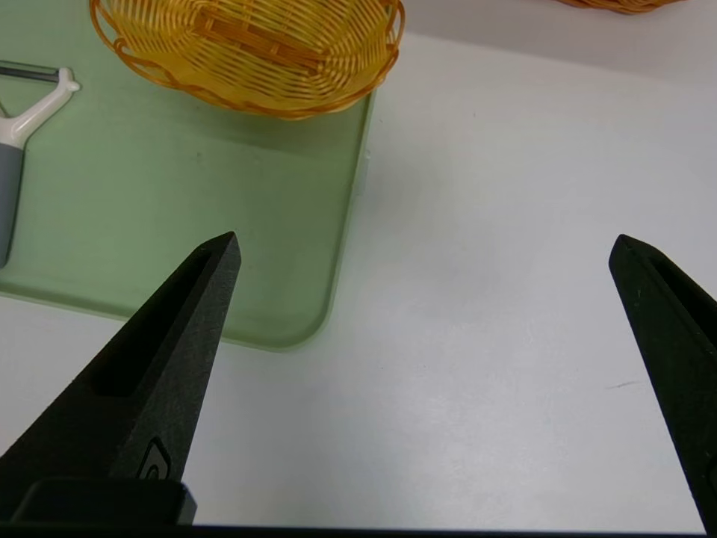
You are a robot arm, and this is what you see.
What's the straight distance from point (708, 380) over to the green tray at (197, 225) (inches)? Just the number.
12.0

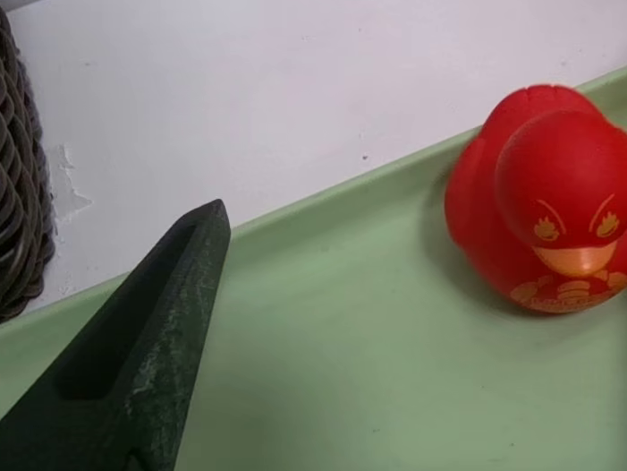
What's the straight distance from the red duck at (557, 199) over to point (108, 259) (inches)? Just the number.
4.8

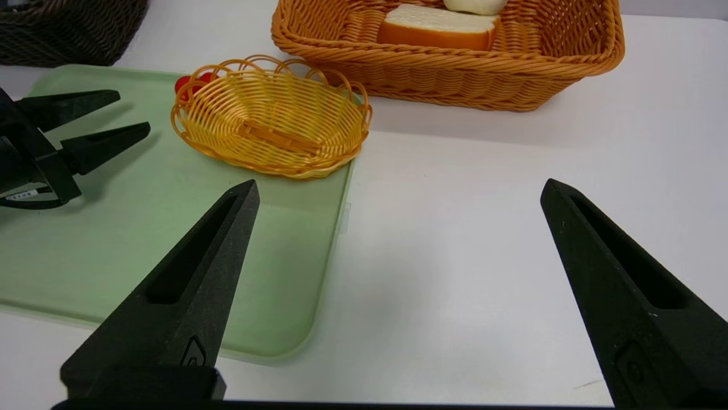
What's the straight distance from the duck at (183, 83) over to point (309, 177) (inches)? Just the number.
6.2

